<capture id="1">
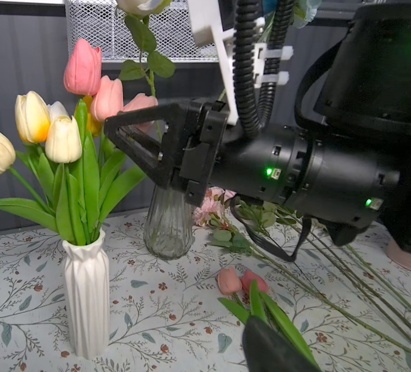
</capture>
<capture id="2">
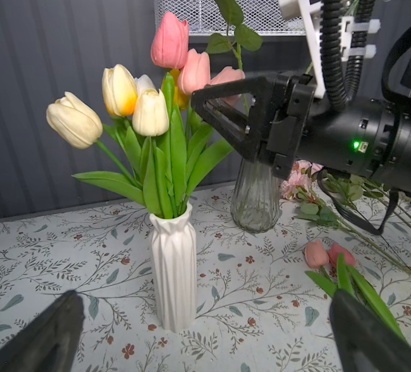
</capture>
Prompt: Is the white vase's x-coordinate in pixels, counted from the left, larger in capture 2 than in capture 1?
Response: yes

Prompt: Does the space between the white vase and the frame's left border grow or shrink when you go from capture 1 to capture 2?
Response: grow

